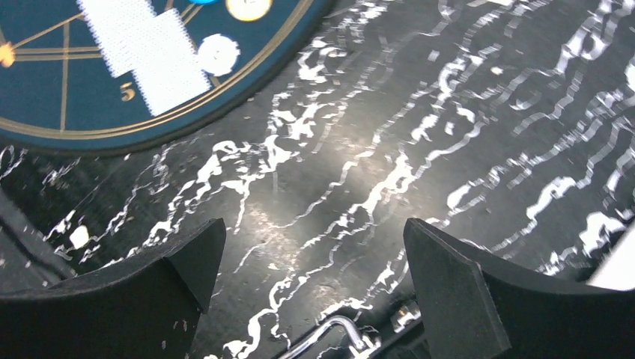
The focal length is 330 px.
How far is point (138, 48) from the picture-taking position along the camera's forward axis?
1.034 ft

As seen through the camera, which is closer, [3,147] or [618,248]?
[618,248]

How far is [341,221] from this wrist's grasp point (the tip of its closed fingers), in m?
0.165

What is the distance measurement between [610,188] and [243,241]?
1.137 ft

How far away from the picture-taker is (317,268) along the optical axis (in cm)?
31.4

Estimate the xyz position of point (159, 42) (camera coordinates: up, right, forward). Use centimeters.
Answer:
(13.7, -15.5, 31.4)

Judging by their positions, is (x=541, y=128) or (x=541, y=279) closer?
(x=541, y=279)

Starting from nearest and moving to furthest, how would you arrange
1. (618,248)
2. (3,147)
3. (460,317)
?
(460,317), (618,248), (3,147)

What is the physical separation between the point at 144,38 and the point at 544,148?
1.295 feet

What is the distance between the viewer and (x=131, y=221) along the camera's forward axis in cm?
32.6

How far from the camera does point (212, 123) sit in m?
0.317

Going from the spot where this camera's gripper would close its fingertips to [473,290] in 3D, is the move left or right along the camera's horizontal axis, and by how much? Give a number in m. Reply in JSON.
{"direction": "right", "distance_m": 0.042}

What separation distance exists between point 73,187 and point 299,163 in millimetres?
236

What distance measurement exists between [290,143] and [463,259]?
23.9 cm

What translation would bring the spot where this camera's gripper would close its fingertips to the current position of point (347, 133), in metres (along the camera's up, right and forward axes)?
(0.066, 0.030, 0.160)

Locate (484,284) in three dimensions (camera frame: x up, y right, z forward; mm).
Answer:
(-25, 40, 78)

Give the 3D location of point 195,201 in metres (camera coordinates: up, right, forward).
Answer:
(-0.019, -0.122, 0.321)

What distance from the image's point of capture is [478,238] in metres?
0.304

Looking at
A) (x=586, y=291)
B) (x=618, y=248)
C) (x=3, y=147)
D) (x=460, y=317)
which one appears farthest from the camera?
(x=3, y=147)

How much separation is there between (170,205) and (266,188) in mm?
99

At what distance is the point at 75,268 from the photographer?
1.090 ft

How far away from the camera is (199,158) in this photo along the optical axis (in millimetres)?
319

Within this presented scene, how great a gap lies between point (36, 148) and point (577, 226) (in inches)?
21.06

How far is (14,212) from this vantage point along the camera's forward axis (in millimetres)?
339

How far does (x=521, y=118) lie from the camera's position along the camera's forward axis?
299 millimetres

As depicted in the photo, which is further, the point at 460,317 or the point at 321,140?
the point at 321,140

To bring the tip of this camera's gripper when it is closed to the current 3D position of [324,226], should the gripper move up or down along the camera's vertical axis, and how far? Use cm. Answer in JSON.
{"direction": "down", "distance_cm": 2.3}
